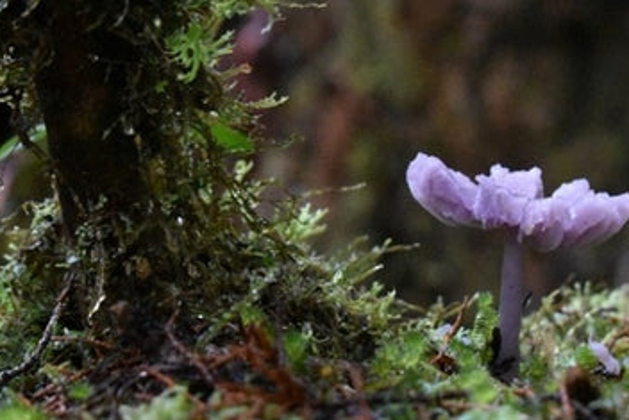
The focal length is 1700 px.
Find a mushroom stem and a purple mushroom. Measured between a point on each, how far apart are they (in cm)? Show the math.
Mushroom stem: at (510, 310), depth: about 34.5 cm
Purple mushroom: at (517, 224), depth: about 33.4 cm
Difference across the image: about 1.7 cm
Depth difference = 34.5 - 33.4 = 1.1 cm
Straight-line distance = sqrt(difference across the image^2 + depth difference^2) = sqrt(1.7^2 + 1.1^2) = 2.0 cm
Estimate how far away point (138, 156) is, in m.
0.336
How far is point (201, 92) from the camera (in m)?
0.341
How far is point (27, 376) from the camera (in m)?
0.332
